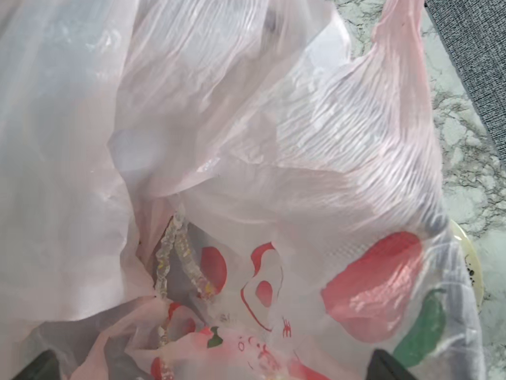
Q1. Estimate the sideways and vertical offset of the pink bag located at (290, 167) from the gripper's line of sight.
[A] 3.8 cm to the left / 2.3 cm up [B] 3.8 cm to the right / 2.3 cm up [C] 3.8 cm to the left / 2.3 cm down [D] 3.8 cm to the right / 2.3 cm down
A1. B

Q2. Along the approach axis only, how far from the fingertips to the pink bag located at (290, 167)?
[A] 3.7 cm [B] 7.6 cm
A2. B

